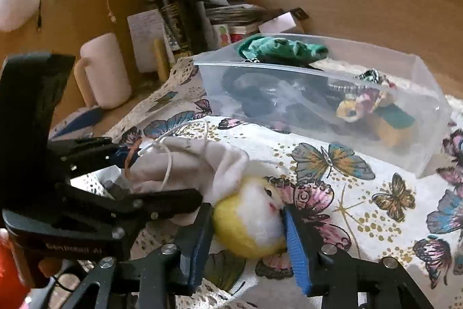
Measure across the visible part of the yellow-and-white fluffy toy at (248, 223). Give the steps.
True size: about 4.8 cm
Edge pixels: (245, 177), (251, 259)
Size in the image = sqrt((251 - 245)^2 + (259 - 177)^2) = 82 px
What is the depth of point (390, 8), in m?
0.253
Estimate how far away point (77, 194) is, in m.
0.091
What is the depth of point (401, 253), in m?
0.104
